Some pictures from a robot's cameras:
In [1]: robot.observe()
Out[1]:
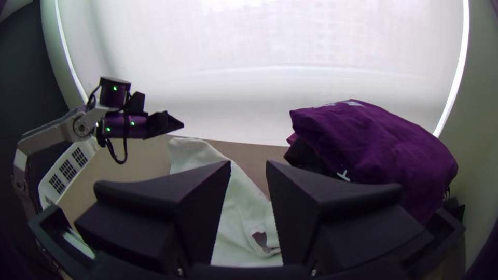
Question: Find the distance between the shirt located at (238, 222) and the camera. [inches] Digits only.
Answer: 13.7

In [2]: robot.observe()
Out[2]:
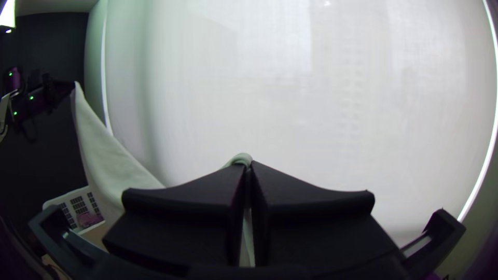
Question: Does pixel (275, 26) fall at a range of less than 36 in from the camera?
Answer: Yes.

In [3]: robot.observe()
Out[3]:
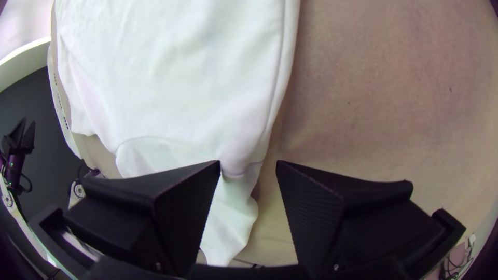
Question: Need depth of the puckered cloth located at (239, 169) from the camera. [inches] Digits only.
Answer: 4.5

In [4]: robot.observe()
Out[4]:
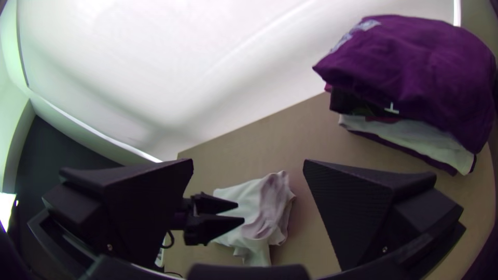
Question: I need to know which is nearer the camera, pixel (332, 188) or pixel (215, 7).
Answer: pixel (332, 188)

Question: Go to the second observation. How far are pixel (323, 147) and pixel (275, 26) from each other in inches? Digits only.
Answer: 12.7

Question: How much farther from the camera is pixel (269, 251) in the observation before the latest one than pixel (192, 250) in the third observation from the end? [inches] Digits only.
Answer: 6.2

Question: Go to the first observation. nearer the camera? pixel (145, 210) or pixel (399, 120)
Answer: pixel (145, 210)

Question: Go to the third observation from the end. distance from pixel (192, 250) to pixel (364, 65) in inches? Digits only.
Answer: 16.9

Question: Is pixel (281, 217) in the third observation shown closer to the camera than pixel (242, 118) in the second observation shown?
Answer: Yes.

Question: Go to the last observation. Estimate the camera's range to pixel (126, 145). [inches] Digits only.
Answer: 40.5

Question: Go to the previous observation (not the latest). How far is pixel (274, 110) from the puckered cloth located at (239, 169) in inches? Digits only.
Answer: 1.8

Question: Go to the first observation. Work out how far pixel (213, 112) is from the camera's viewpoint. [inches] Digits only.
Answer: 24.6

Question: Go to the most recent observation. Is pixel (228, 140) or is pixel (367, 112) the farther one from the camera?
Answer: pixel (228, 140)

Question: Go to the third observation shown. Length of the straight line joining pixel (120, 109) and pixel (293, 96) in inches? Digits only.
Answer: 7.1

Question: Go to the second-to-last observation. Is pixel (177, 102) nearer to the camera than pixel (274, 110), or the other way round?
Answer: pixel (274, 110)

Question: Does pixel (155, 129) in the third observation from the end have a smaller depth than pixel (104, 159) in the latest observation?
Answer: Yes.

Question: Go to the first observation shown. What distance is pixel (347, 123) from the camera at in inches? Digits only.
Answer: 10.0

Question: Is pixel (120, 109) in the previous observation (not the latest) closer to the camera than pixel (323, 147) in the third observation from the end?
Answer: Yes.

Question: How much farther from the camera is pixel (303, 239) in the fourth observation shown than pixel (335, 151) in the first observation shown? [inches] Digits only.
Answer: 3.1

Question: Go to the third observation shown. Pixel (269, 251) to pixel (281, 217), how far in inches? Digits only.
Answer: 3.7

